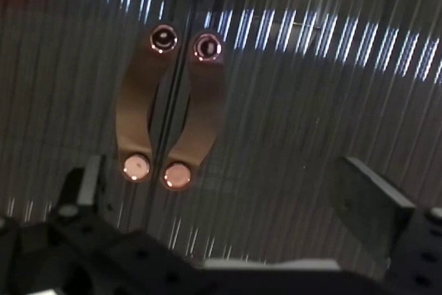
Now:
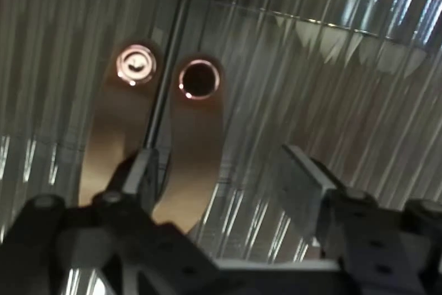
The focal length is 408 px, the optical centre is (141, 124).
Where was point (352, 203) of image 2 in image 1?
on the gripper
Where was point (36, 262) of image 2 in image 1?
on the gripper
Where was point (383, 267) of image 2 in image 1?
on the gripper
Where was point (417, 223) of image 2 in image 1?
on the gripper
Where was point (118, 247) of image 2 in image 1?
on the gripper
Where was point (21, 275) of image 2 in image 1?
on the gripper
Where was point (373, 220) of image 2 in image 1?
on the gripper
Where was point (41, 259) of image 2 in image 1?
on the gripper
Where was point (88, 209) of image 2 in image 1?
on the gripper
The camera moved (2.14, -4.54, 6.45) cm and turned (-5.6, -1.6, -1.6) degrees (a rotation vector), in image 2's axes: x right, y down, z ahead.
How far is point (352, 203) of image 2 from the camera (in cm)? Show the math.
Same point in image 1: it moves with the camera, so can't triangulate
Depth by eye ≈ 12.1 cm
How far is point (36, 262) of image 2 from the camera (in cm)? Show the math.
Same point in image 1: it moves with the camera, so can't triangulate
Depth by eye ≈ 9.4 cm
